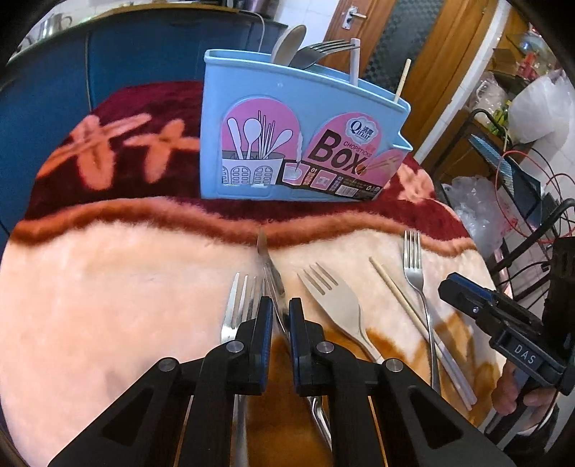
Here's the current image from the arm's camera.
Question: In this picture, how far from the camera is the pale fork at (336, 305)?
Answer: 5.2in

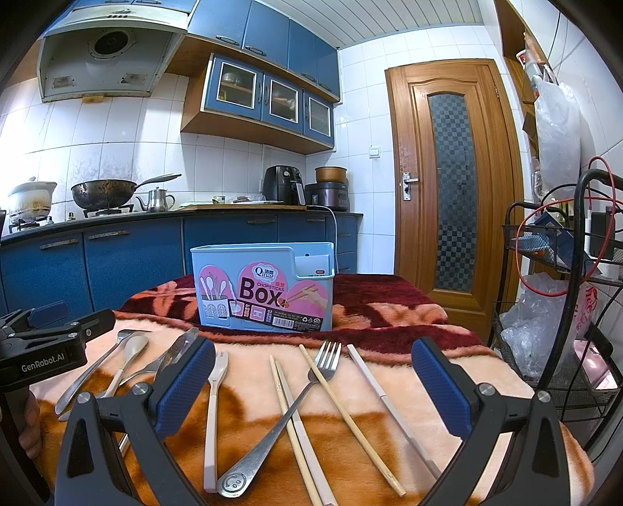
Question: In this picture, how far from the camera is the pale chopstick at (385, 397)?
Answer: 6.4in

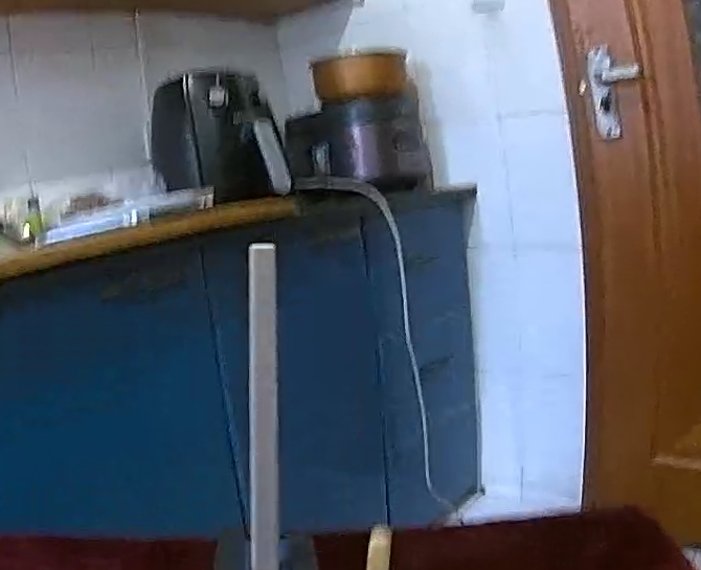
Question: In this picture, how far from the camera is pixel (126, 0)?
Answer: 49.8in

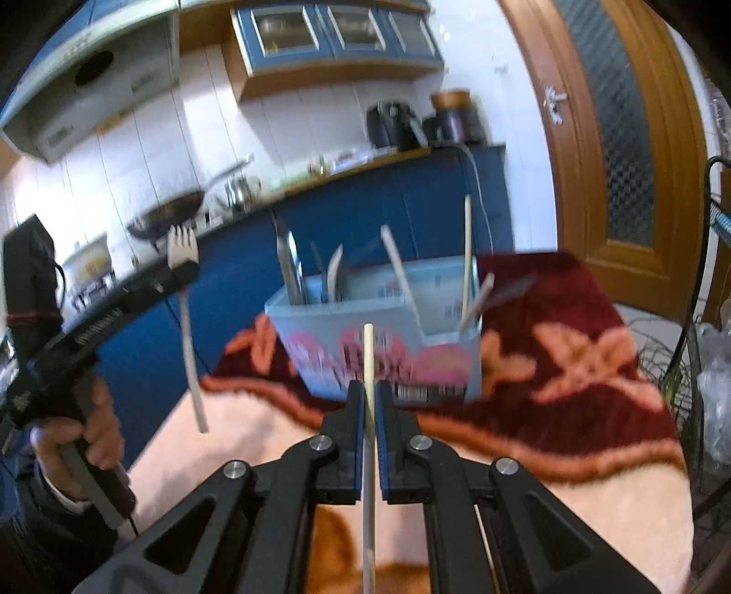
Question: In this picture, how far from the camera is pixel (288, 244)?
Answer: 10.9in

